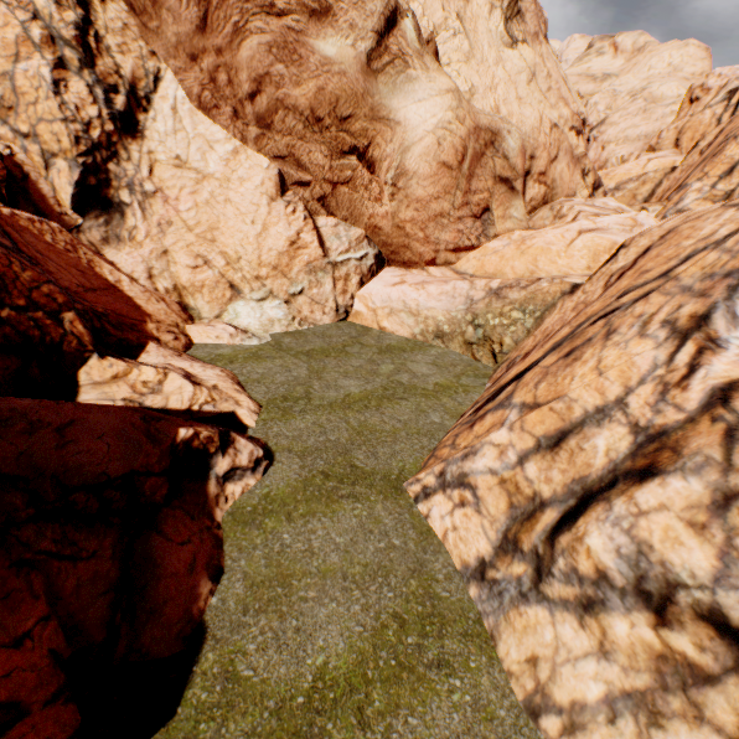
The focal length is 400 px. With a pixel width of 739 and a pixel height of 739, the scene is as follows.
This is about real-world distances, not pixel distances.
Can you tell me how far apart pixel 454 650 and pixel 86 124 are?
705 inches

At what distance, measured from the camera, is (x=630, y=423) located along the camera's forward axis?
17.2 ft

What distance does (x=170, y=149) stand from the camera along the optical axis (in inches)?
584

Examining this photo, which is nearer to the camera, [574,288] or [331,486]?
[331,486]

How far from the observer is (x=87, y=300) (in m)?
10.4

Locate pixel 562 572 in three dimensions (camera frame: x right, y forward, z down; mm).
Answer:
(2419, 5074, 2557)

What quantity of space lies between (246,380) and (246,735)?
7.86 metres

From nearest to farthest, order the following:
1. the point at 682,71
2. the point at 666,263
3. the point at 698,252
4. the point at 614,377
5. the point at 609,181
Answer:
the point at 614,377, the point at 698,252, the point at 666,263, the point at 609,181, the point at 682,71

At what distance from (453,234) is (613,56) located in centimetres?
7352

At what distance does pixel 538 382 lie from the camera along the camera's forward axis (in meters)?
7.39

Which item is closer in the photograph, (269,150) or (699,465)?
(699,465)

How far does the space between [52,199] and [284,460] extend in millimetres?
12690

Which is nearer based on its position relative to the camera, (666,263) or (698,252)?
(698,252)

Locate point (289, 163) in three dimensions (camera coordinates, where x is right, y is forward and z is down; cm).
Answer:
(-325, 1587, -831)

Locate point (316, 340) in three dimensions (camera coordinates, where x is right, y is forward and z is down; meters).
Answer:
(-1.91, 14.12, -1.04)

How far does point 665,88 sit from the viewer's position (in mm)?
45318

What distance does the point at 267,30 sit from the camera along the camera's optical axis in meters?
14.1

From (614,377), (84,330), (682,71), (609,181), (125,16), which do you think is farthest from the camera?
(682,71)

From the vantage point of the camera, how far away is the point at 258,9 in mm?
13965

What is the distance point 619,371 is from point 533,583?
3206mm

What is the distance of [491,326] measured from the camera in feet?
45.3

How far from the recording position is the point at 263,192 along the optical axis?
15.4m

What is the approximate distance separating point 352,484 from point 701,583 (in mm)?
5387
